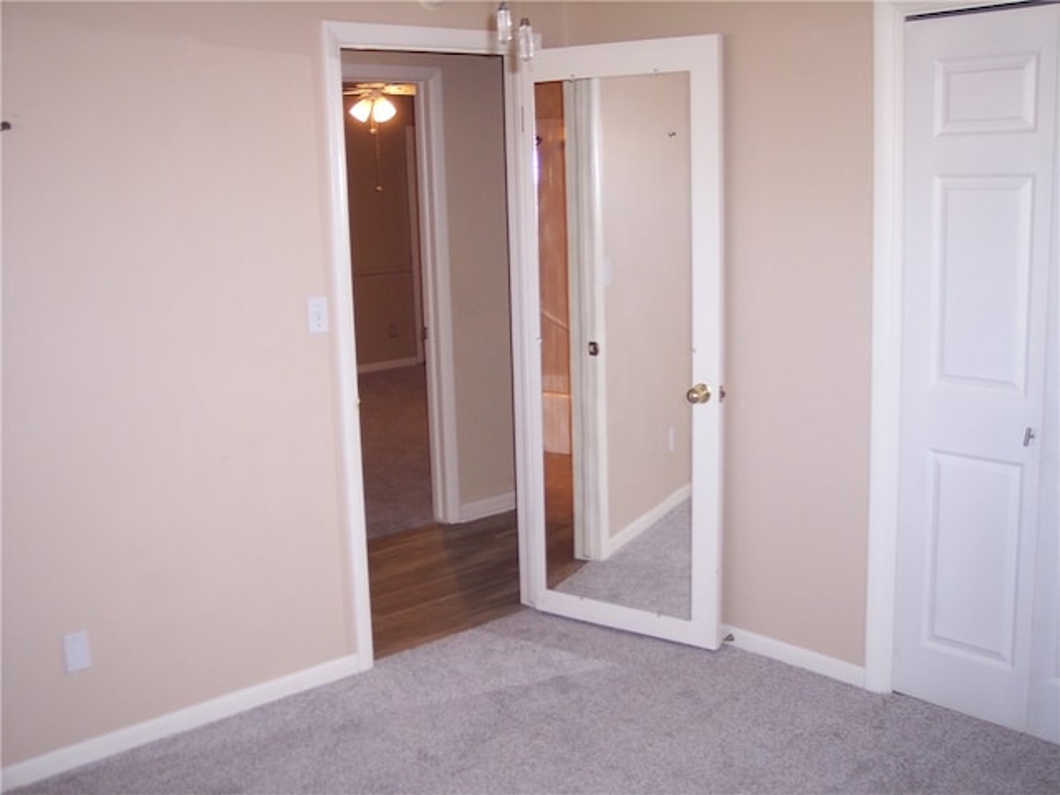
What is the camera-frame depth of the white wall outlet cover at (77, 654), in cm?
307.0
